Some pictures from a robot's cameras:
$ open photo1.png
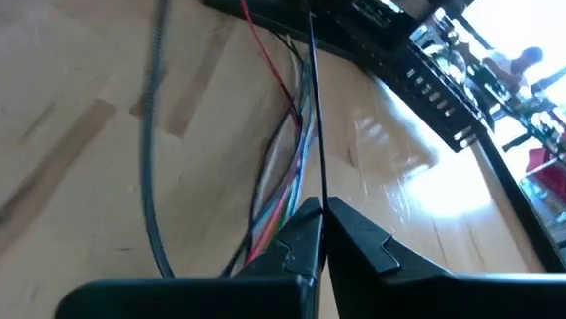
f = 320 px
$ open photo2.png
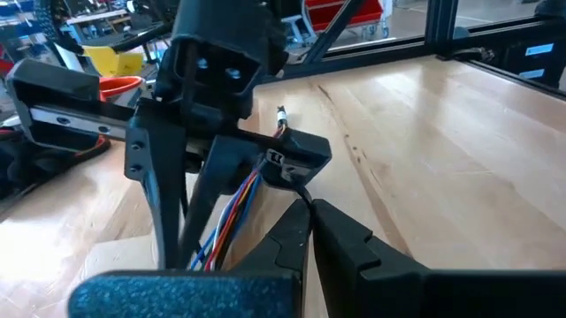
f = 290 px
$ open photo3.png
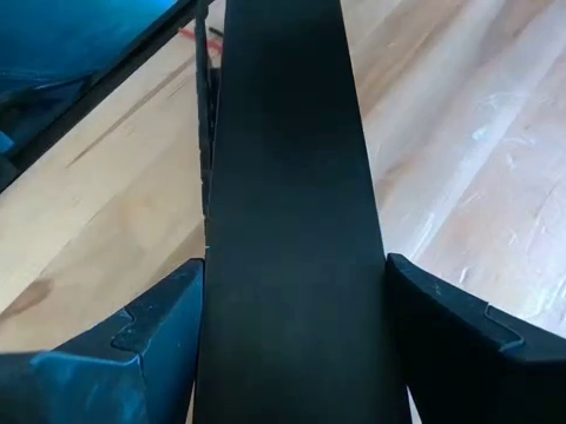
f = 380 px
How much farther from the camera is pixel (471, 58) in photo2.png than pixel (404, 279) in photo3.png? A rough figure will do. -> 0.36 meters
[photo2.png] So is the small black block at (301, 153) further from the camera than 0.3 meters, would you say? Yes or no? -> no
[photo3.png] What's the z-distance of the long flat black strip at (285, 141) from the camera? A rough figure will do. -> around 0.12 meters
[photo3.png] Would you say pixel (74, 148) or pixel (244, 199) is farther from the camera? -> pixel (74, 148)
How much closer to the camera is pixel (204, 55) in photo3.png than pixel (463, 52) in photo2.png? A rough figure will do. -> 0.24 meters
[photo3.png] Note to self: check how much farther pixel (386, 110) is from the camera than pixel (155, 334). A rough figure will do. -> around 0.14 meters
